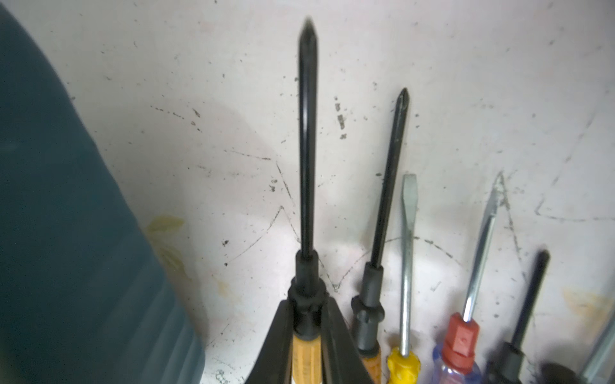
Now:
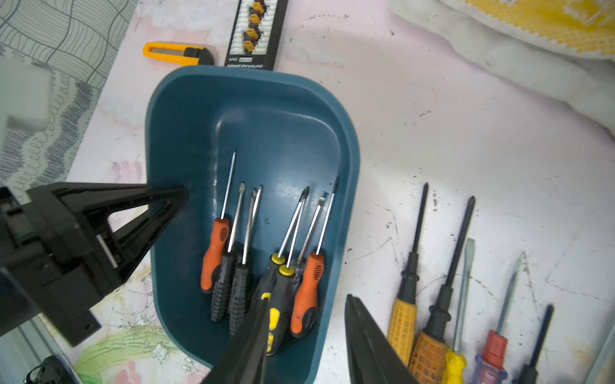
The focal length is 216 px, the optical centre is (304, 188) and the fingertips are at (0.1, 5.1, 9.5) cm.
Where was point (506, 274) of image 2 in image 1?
[473, 218]
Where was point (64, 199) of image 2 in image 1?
out of view
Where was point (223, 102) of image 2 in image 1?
out of view
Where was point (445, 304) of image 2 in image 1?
[372, 297]
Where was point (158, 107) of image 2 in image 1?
out of view
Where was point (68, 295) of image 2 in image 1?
out of view
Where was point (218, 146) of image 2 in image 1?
out of view
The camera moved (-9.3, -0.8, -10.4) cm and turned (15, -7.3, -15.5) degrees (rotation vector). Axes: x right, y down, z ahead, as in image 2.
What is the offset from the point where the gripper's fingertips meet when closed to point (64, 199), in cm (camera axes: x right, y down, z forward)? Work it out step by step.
Match in image 1: out of view, so can't triangulate
Estimated depth ≈ 12.8 cm
Right of the camera = (x - centre x) × depth / focal length = (64 - 304) × 12.8 / 216 = -14.2 cm
Down from the camera = (y - centre y) × depth / focal length = (199 - 188) × 12.8 / 216 = 0.7 cm
Offset = (right, down, depth) - fingertips = (-14.2, 0.7, 12.8) - (0.1, 5.1, 9.5) = (-14.3, -4.4, 3.3) cm
Is that point where the fingertips would close? no
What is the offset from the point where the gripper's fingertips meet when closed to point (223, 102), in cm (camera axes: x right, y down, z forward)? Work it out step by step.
Match in image 1: out of view, so can't triangulate
Estimated depth ≈ 20.5 cm
Right of the camera ≈ -7.7 cm
Down from the camera ≈ -7.6 cm
Offset = (right, down, depth) - fingertips = (-7.7, -7.6, 20.5) - (0.1, 5.1, 9.5) = (-7.8, -12.7, 11.0) cm
Is that point where the fingertips would close? no
